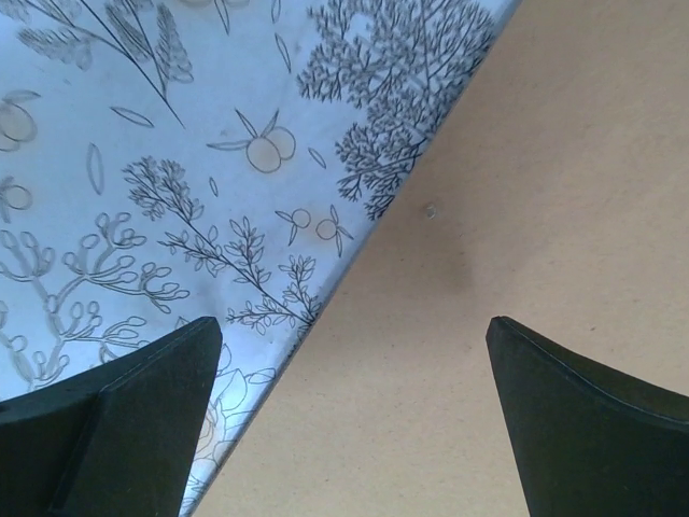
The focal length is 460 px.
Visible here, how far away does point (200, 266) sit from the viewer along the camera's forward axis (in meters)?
0.148

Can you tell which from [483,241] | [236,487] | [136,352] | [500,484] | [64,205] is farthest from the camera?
[500,484]

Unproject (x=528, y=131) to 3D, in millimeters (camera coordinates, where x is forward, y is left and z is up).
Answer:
(150, -61, 42)

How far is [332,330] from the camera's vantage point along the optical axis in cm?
16.4

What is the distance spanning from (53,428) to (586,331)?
0.182m

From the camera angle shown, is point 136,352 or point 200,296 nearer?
point 136,352

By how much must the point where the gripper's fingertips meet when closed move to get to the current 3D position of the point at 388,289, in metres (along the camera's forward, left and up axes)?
(0.013, -0.012, 0.010)

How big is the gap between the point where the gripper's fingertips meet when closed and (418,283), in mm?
29

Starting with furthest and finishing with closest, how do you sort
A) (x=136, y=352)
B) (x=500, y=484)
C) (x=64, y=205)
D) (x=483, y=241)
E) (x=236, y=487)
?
(x=500, y=484)
(x=236, y=487)
(x=483, y=241)
(x=64, y=205)
(x=136, y=352)

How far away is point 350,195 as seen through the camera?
14.8 cm

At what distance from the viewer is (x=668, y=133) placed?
6.24 inches

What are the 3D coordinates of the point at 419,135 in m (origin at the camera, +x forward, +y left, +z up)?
(0.145, -0.024, 0.039)

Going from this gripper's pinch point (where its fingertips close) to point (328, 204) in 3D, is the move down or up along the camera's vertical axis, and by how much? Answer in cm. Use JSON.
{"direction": "up", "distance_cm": 3.8}

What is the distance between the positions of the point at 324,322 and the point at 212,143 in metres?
0.069

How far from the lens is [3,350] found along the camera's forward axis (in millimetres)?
148

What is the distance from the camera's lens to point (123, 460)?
0.292 feet

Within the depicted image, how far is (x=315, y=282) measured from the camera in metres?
0.157

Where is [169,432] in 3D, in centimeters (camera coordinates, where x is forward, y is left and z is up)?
(11.0, 4.1, -4.1)

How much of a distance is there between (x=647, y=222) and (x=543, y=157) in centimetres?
5.4

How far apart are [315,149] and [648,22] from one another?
114mm

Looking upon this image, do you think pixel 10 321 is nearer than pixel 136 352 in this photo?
No

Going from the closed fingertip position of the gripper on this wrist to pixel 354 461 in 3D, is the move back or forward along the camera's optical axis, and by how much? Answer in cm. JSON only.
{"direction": "forward", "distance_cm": 3.8}

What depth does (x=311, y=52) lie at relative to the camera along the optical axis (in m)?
0.132

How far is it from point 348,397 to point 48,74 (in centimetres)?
13.9

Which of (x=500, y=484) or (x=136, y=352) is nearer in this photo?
(x=136, y=352)

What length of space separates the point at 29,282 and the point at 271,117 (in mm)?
88

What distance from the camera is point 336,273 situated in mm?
157
